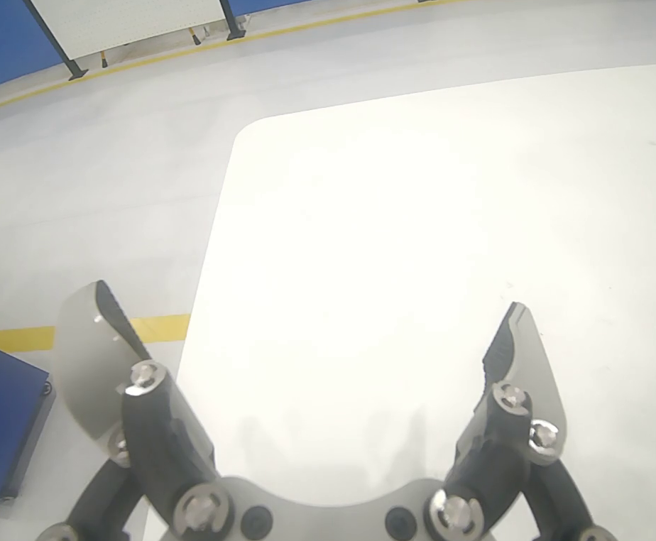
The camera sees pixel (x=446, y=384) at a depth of 257 mm.
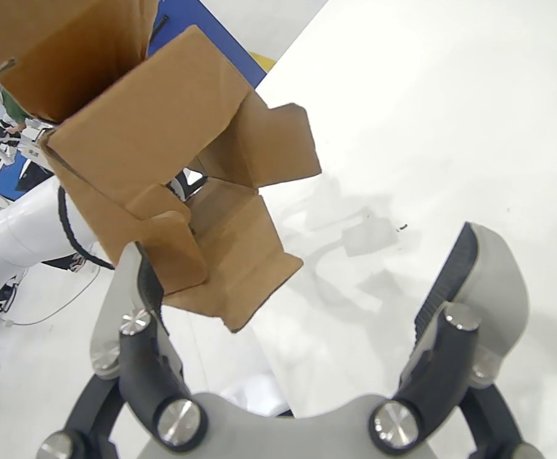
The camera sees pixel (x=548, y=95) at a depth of 260 mm.
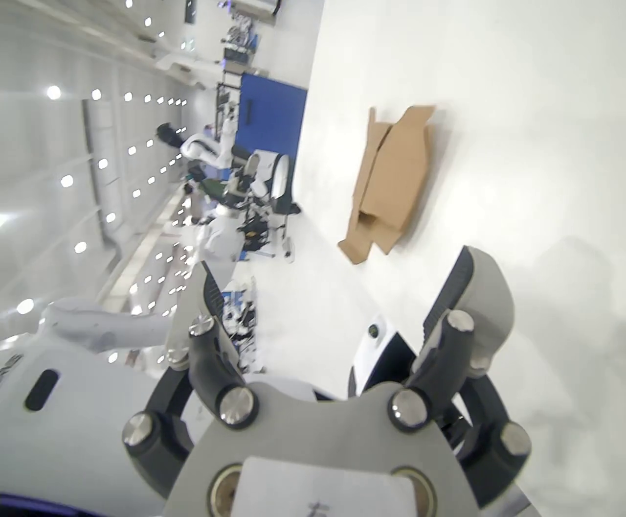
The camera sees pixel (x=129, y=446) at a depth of 58 mm.
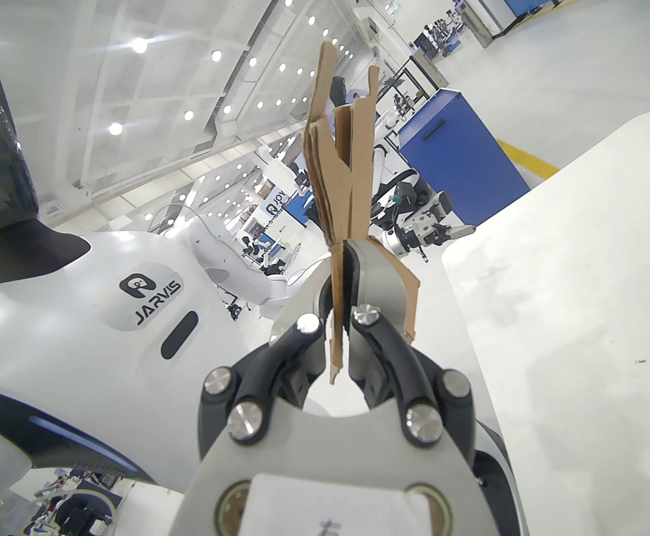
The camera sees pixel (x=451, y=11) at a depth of 4821 mm.
